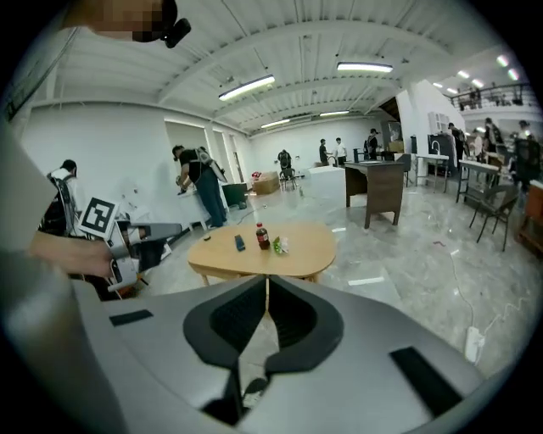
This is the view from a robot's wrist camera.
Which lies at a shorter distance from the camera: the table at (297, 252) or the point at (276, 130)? table at (297, 252)
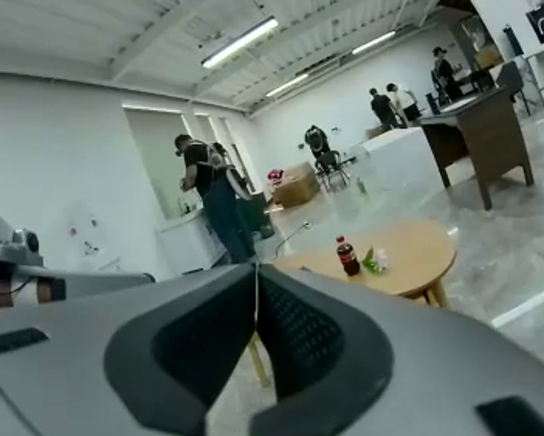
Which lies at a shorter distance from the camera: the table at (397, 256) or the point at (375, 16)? table at (397, 256)
